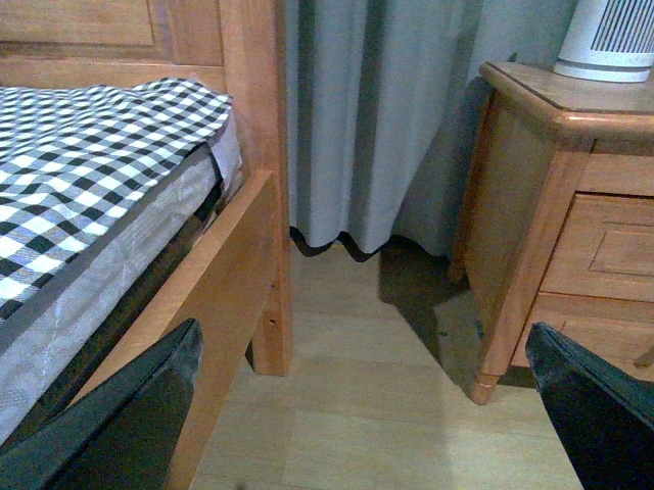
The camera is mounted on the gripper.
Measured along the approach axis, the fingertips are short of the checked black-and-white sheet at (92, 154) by 20.9 cm.
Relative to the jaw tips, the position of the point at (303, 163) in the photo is higher.
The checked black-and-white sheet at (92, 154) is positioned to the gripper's left.
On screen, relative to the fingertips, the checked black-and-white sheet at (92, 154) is higher.
